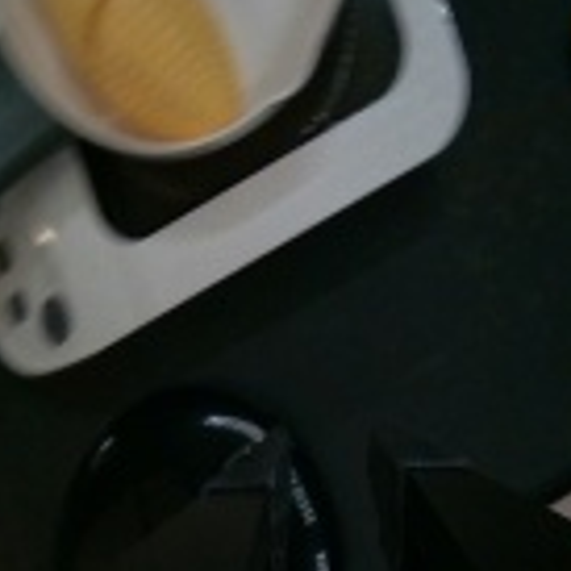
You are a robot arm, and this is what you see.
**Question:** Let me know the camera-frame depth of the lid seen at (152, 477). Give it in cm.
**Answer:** About 24.5 centimetres.

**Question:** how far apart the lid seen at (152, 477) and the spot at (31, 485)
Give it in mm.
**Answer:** About 49 millimetres.

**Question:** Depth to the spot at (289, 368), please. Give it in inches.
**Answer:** About 9.9 inches.

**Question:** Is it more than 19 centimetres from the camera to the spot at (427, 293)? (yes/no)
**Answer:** Yes.

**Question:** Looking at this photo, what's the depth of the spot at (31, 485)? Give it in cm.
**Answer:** About 25.2 centimetres.

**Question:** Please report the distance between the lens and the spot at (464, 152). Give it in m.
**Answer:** About 0.253 metres.

